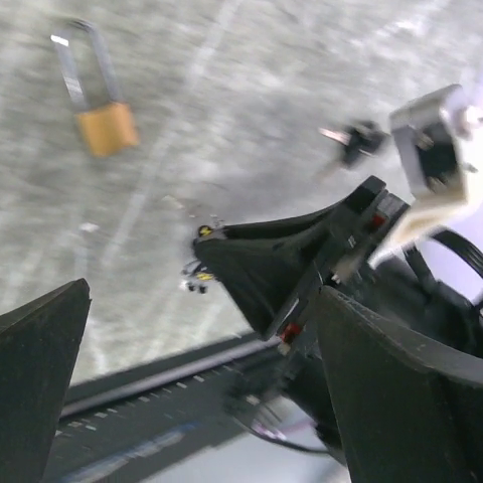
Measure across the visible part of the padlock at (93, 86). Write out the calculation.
Physical size ≈ 3.0 cm
Edges: (69, 94), (116, 79)
Size in pixels = sqrt((116 - 69)^2 + (94 - 79)^2) = 49 px
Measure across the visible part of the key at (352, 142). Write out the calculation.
Physical size ≈ 3.8 cm
Edges: (349, 126), (356, 163)
Size in pixels = sqrt((356 - 349)^2 + (163 - 126)^2) = 38 px
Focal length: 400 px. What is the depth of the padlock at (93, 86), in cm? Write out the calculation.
Distance from the camera = focal length * physical size / size in pixels = 400 * 3.0 / 49 = 24.5 cm
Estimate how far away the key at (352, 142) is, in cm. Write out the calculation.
Distance from the camera = focal length * physical size / size in pixels = 400 * 3.8 / 38 = 40.0 cm
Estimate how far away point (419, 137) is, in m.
0.160
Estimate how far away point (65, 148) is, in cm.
23.8
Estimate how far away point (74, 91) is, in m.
0.228
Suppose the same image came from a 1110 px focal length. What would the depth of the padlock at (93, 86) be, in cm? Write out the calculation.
Distance from the camera = focal length * physical size / size in pixels = 1110 * 3.0 / 49 = 68.0 cm
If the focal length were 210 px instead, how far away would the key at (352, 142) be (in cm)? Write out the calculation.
Distance from the camera = focal length * physical size / size in pixels = 210 * 3.8 / 38 = 21.0 cm
